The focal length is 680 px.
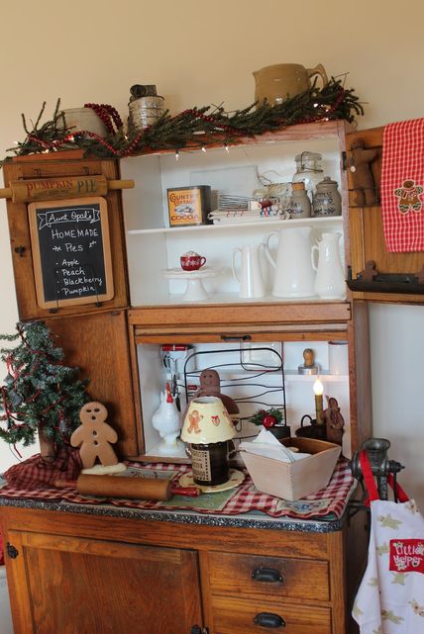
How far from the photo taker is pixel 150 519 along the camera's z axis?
71.1 inches

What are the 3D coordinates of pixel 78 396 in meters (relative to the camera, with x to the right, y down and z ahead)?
(-0.41, 0.25, 2.12)

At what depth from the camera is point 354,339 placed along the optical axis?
6.18 ft

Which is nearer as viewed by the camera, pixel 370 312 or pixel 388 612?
pixel 388 612

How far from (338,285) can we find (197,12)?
1052 millimetres

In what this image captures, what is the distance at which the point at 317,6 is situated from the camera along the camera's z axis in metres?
2.13

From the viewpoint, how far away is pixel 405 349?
7.11 ft

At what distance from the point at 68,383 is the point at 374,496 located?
101cm

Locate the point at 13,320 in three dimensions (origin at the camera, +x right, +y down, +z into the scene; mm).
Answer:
(-769, 15, 2659)

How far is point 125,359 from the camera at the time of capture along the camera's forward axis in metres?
2.13

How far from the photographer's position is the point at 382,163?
1.70m

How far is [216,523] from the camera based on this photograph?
1729 mm

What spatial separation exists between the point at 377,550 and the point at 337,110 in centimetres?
116

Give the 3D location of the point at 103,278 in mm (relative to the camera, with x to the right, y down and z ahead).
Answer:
(-323, -115, 2043)

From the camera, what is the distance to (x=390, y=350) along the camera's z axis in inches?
85.9

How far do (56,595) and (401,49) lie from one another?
1.91 m

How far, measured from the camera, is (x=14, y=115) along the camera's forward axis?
2.55 metres

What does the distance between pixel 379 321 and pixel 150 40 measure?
48.3 inches

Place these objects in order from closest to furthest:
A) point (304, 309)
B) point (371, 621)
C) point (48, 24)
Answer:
1. point (371, 621)
2. point (304, 309)
3. point (48, 24)

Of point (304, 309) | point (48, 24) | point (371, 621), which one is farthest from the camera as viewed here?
point (48, 24)

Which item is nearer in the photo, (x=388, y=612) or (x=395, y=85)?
(x=388, y=612)

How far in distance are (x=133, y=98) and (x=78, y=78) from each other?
0.49m
